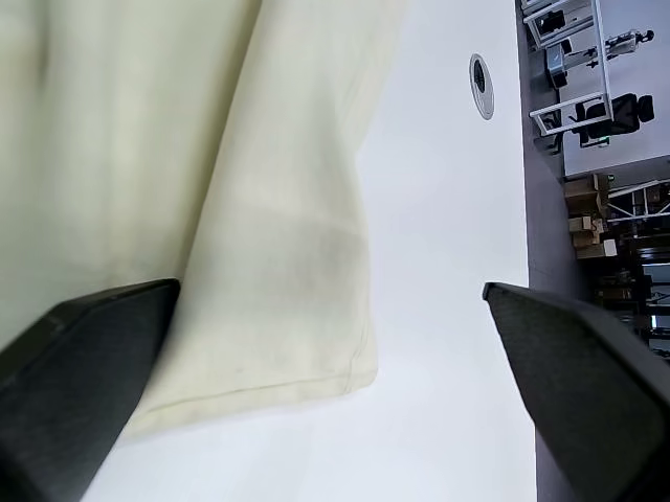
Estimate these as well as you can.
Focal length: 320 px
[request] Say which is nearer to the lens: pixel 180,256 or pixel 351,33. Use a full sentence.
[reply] Weighing pixel 180,256 against pixel 351,33 for camera distance, the nearer is pixel 180,256.
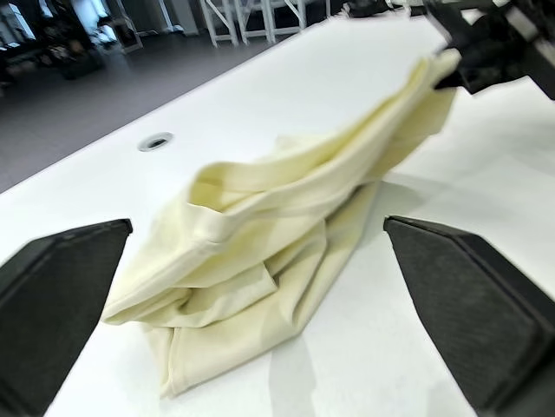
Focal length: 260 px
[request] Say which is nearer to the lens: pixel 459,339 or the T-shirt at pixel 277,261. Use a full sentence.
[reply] Weighing pixel 459,339 against the T-shirt at pixel 277,261 for camera distance, the nearer is pixel 459,339.
